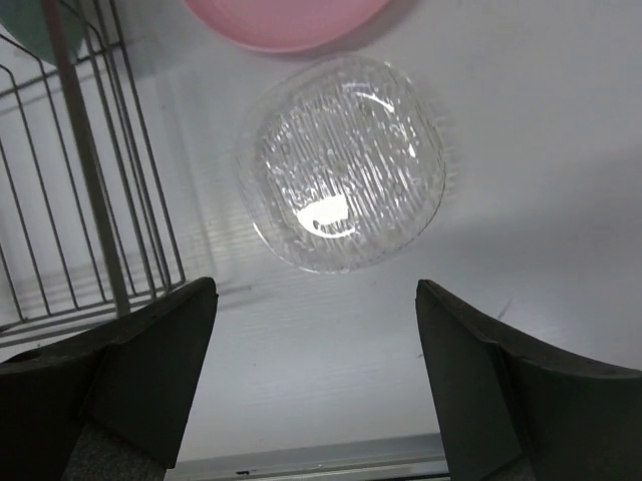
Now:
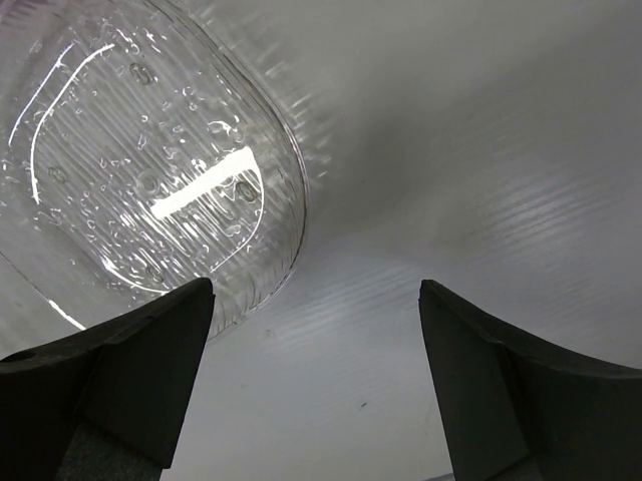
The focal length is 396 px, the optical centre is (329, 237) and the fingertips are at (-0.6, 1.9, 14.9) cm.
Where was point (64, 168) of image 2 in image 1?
[290, 146]
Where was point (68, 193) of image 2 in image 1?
[285, 161]
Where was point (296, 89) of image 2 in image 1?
[447, 142]
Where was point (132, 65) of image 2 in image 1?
[361, 103]
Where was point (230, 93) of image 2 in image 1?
[411, 132]
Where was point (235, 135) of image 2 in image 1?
[404, 157]
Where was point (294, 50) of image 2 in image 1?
[453, 123]
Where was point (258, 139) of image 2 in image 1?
[417, 163]
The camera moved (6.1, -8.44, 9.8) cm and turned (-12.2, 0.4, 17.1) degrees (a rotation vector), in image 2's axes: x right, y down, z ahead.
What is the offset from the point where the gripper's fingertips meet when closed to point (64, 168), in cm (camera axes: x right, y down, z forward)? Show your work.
Match in image 1: (290, 146)
Lens distortion: small
Corrected for the turn = (290, 146) rotated by (12.2, -0.4, -17.1) degrees = (244, 70)
Shift in x = 244 - 64 = 180 px
Pixels from centre = 244 - 329 = -85 px
Depth = (focal length * move right - pixels from centre * move ahead) / shift = (396 * 6.1 - (-85) * 9.8) / 180 = (2415.6 - (-833)) / 180 = 3248.6 / 180 = 18.0 cm
Right of the camera ≈ -12.2 cm
Down from the camera ≈ -3.2 cm
Offset = (right, down, depth) - fingertips = (-12.2, -3.2, 18.0) - (-0.6, 1.9, 14.9) = (-11.6, -5.1, 3.1) cm
Would the fingertips close on that exact spot? no
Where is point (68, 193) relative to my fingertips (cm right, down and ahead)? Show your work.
Match in image 1: (285, 161)
Lens distortion: small
Corrected for the turn = (285, 161) rotated by (12.2, -0.4, -17.1) degrees = (245, 88)
Shift in x = 245 - 68 = 177 px
Pixels from centre = 245 - 329 = -84 px
Depth = (focal length * move right - pixels from centre * move ahead) / shift = (396 * 6.1 - (-84) * 9.8) / 177 = (2415.6 - (-823.2)) / 177 = 3238.8 / 177 = 18.3 cm
Right of the camera ≈ -12.3 cm
Down from the camera ≈ -2.0 cm
Offset = (right, down, depth) - fingertips = (-12.3, -2.0, 18.3) - (-0.6, 1.9, 14.9) = (-11.7, -3.9, 3.4) cm
Would the fingertips close on that exact spot? no
